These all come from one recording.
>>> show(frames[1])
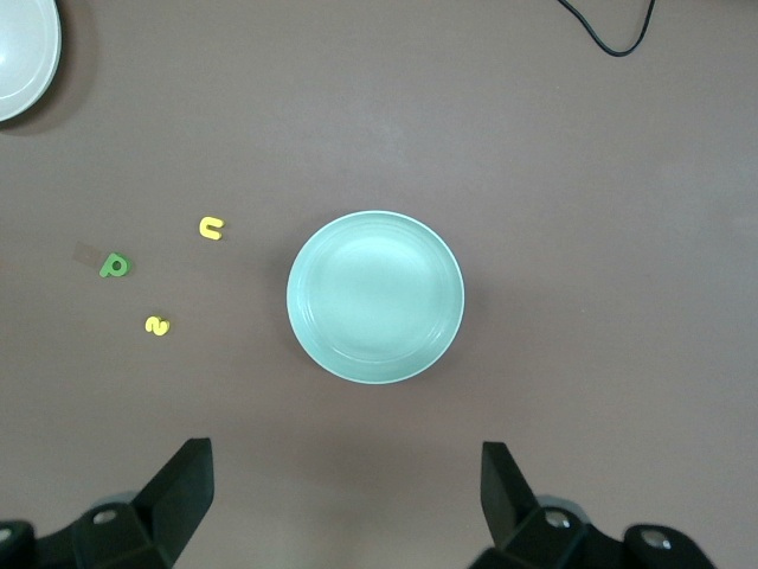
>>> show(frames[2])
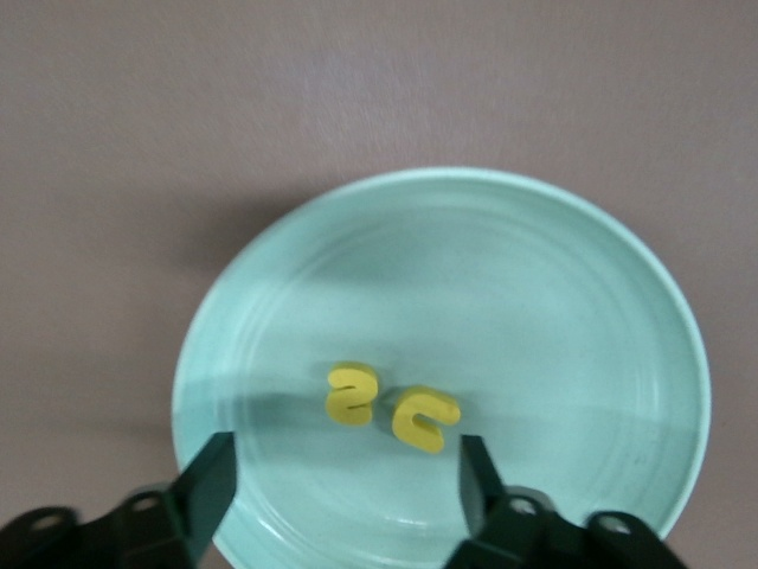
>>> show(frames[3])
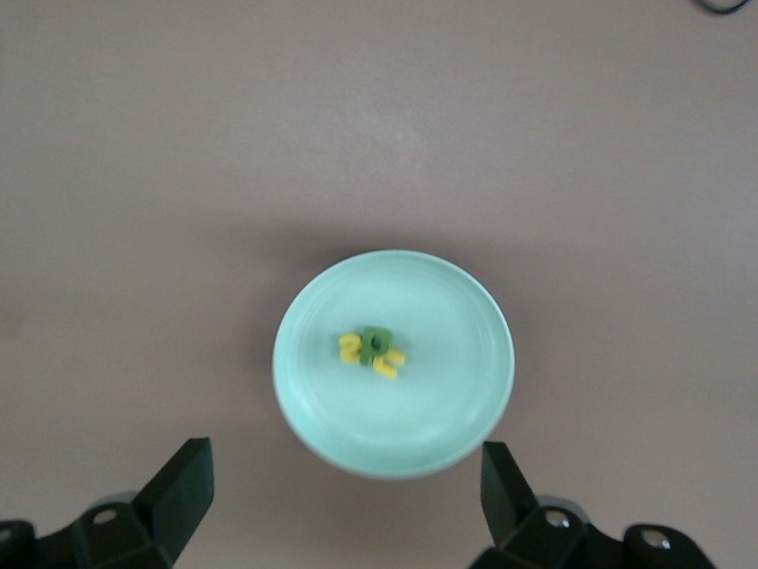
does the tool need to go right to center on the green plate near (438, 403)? Yes.
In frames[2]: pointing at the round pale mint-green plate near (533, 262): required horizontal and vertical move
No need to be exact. Right by 69 mm, up by 67 mm.
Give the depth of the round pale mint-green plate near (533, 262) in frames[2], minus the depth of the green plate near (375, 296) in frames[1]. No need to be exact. -360 mm.
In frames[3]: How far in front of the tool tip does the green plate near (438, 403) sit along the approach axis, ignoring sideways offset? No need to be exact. 239 mm.
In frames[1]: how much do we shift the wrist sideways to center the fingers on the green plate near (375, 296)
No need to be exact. Right by 7 mm.
